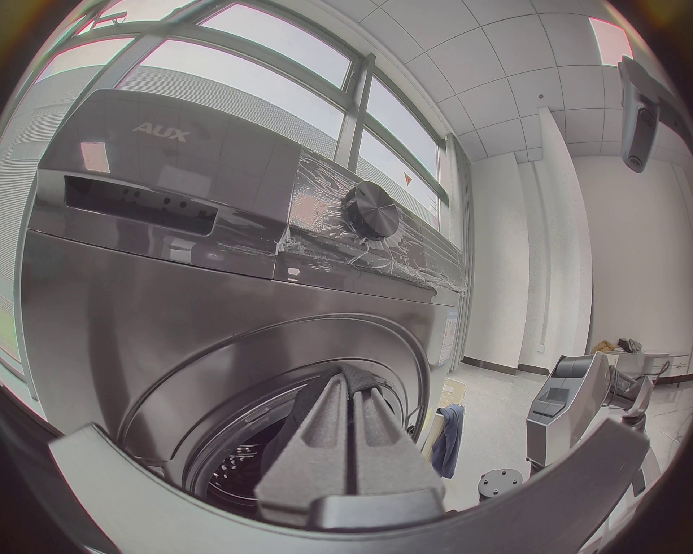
estimated depth of the spot at (402,153): 146 centimetres
more distant of the spot at (497,281) / the spot at (469,177): The spot at (469,177)
measured depth of the spot at (500,268): 178 centimetres
the spot at (391,315) distance from lens: 21 centimetres
depth to the spot at (305,194): 14 centimetres
